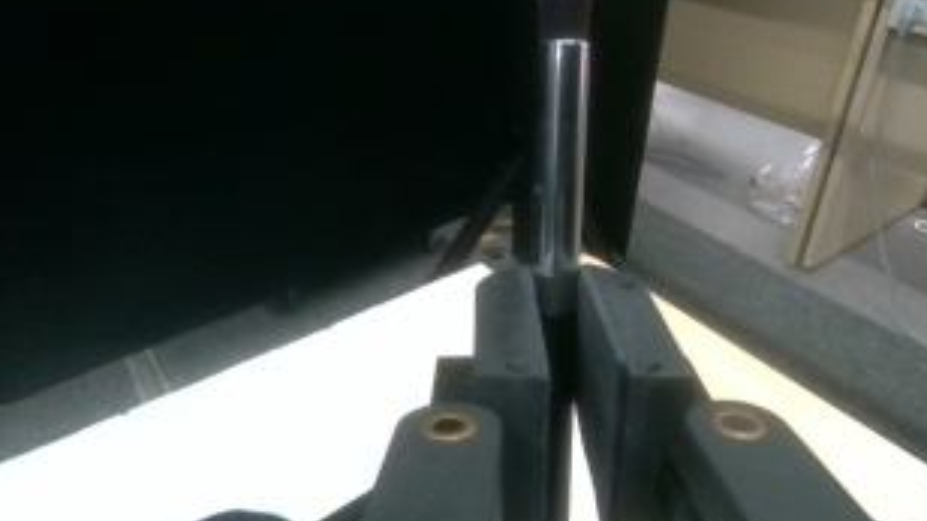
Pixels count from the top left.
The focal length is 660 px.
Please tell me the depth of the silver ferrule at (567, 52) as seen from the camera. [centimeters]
8.2 cm
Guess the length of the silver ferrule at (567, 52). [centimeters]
3.5 cm
